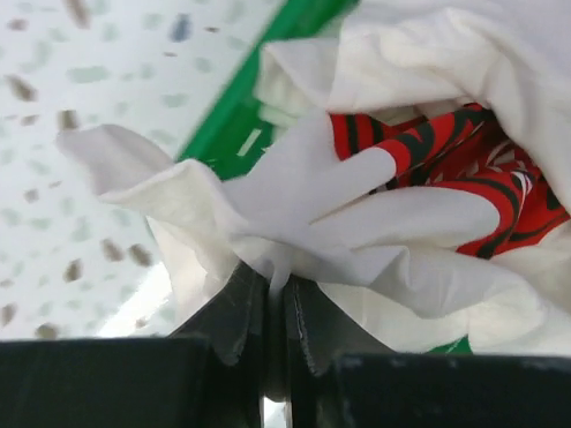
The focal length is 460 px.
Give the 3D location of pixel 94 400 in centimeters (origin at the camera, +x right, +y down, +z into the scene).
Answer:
(-1.3, 1.3, 3.1)

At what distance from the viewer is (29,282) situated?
363 millimetres

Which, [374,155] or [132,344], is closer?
[132,344]

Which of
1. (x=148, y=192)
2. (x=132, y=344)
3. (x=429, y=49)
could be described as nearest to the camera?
(x=132, y=344)

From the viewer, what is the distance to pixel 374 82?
0.574 ft

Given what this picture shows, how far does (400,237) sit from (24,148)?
1.040ft

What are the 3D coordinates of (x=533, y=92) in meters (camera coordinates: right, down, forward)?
(0.096, -0.047, 0.174)

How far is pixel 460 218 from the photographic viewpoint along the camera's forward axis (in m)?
0.14

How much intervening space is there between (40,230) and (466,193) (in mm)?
323

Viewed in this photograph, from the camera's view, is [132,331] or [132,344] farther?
[132,331]

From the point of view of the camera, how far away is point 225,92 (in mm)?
249

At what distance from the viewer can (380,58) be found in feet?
0.57

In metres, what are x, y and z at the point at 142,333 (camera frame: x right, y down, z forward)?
(-0.112, 0.094, 0.354)

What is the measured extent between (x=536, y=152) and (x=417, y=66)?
5.9 centimetres

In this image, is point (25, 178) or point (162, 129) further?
point (25, 178)

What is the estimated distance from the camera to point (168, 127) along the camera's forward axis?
0.32 meters

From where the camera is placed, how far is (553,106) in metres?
0.17

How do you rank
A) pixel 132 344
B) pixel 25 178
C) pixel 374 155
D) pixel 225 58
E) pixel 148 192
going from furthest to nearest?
pixel 25 178, pixel 225 58, pixel 374 155, pixel 148 192, pixel 132 344

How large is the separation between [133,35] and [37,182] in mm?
136

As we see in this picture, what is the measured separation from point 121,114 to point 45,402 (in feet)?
1.05

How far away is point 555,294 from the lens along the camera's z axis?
197 millimetres

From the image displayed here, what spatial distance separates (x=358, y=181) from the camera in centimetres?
14.0

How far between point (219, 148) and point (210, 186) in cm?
15.0
